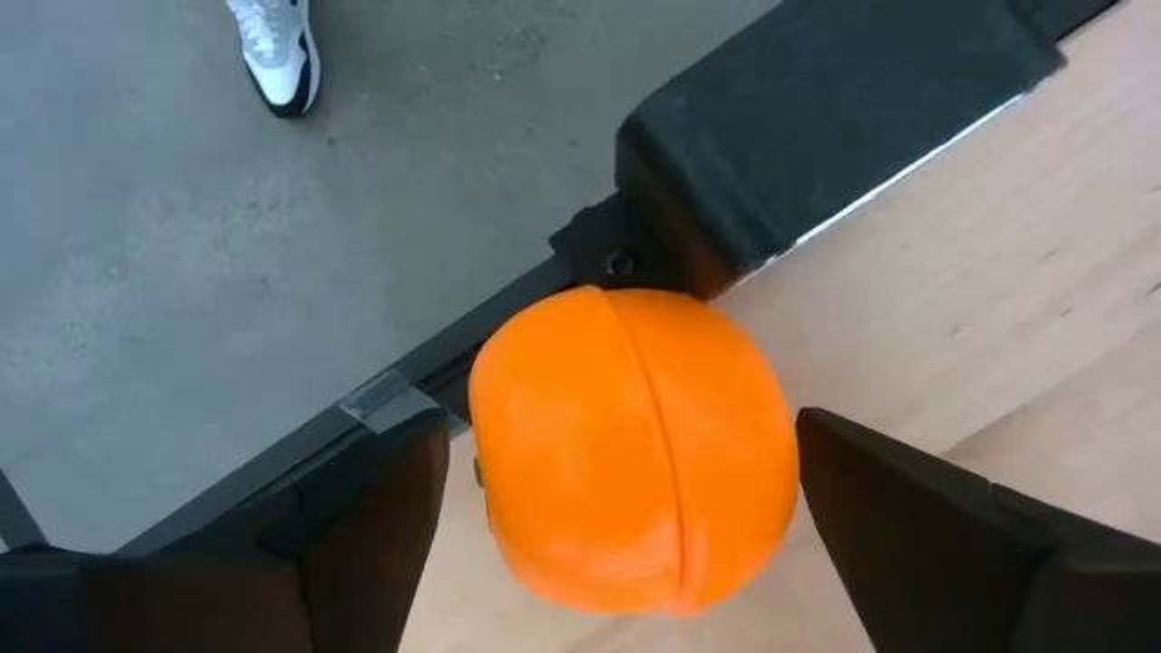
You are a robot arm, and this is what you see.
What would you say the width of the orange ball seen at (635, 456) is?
4.7 centimetres

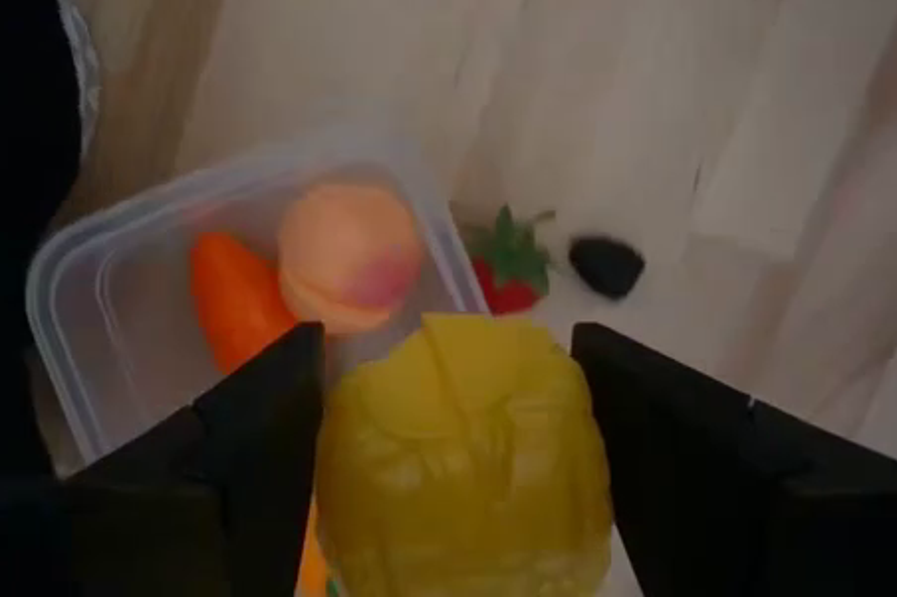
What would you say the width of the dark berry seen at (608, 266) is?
2.8 centimetres

